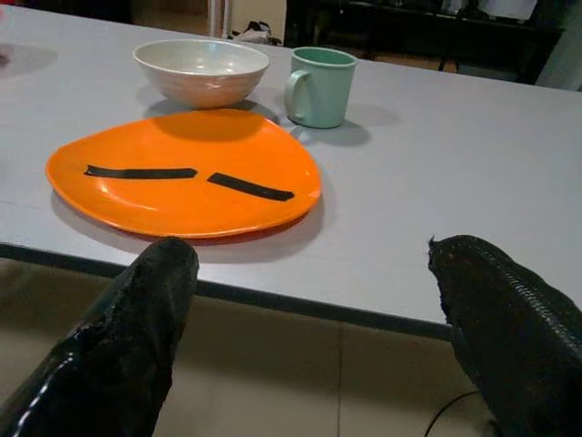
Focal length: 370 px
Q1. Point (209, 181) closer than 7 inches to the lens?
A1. no

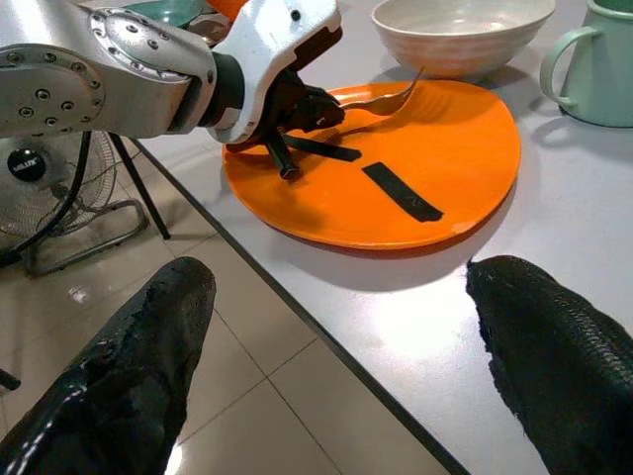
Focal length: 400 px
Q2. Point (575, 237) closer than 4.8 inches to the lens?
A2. no

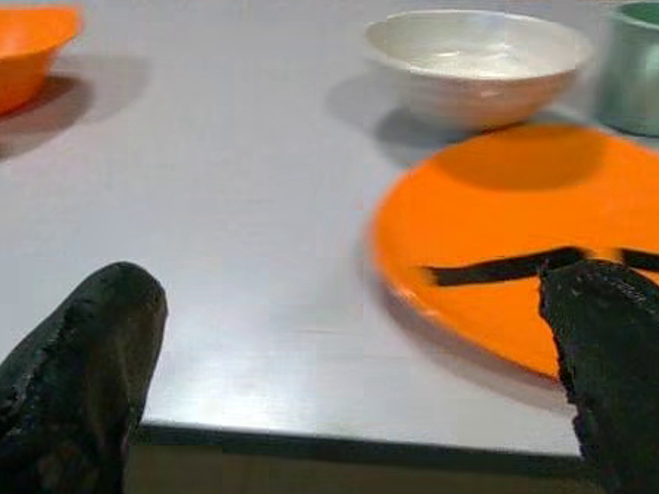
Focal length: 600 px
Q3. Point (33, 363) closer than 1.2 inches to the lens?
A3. no

